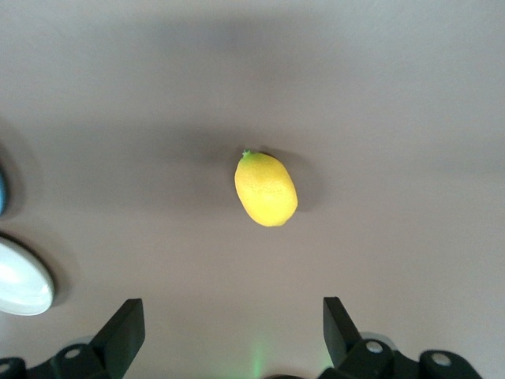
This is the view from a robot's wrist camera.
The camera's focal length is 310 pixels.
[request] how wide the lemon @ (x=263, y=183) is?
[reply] 5.7 centimeters.
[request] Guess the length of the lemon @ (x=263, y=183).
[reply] 9.2 centimeters.
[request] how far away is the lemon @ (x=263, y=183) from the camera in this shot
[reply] 31.3 centimeters.
